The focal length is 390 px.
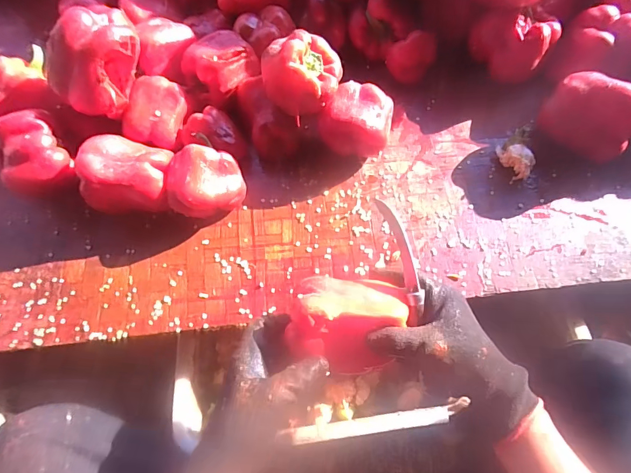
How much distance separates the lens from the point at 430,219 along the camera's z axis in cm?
47.1

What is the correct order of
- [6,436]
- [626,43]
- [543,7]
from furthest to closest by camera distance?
[543,7]
[626,43]
[6,436]

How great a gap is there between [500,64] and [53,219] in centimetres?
61.1

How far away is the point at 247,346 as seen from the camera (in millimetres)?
330

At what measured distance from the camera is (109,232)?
0.500 m

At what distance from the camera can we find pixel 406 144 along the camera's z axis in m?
0.516

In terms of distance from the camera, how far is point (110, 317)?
0.460 m

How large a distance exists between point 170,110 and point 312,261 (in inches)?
9.82

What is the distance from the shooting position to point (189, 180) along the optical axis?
0.445 meters

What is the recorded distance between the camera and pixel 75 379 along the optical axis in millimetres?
771

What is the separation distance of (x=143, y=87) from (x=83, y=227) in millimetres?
188

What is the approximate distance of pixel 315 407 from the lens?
501 millimetres

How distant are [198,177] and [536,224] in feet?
1.319

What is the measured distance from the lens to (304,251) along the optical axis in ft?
1.543

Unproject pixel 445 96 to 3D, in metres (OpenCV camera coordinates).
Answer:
(0.187, -0.199, 0.542)

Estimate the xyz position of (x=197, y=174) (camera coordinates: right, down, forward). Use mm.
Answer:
(-130, -69, 447)

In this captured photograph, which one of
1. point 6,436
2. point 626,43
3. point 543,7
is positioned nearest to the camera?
point 6,436

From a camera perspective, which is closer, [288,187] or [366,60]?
[288,187]

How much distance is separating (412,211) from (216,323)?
266 mm

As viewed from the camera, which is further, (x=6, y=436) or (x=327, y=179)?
(x=327, y=179)

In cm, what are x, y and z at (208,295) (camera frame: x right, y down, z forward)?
(-12.1, 6.8, 46.1)

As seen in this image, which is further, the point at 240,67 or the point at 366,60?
the point at 366,60

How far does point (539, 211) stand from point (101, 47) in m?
0.537
